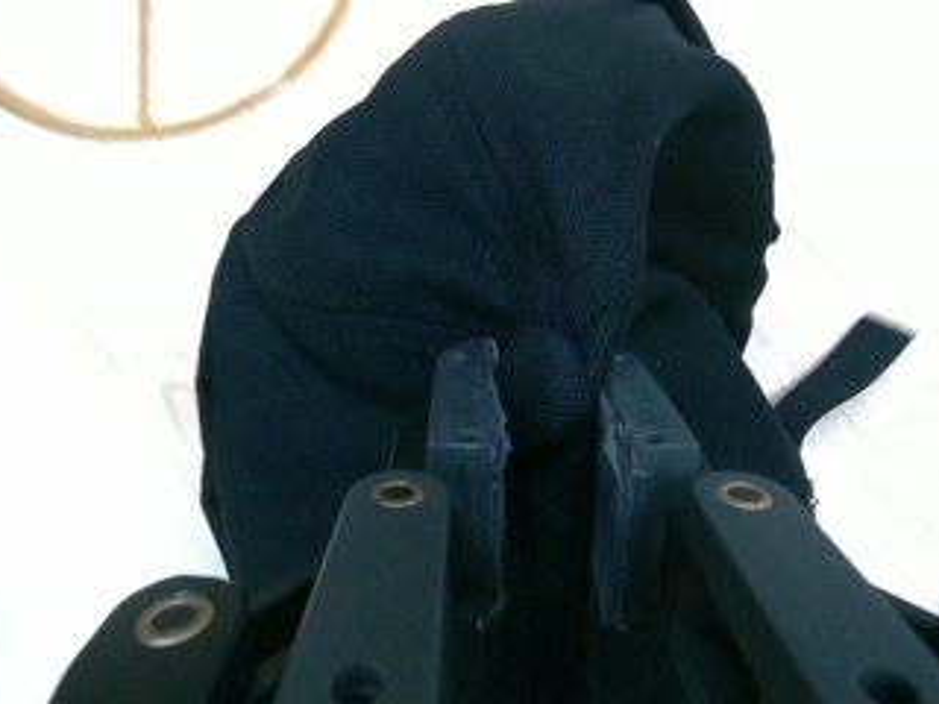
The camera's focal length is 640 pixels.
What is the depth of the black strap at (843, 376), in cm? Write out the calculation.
Actual size ≈ 1.5 cm
Edges: (825, 358), (858, 391)
Apparent size = √((858 - 825)² + (391 - 358)²) = 47 px
Distance from the camera = focal length · actual size / apparent size = 640 · 1.5 / 47 = 20.4 cm
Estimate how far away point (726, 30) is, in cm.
24.1
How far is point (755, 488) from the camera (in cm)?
7.1
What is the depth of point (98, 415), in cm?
20.3
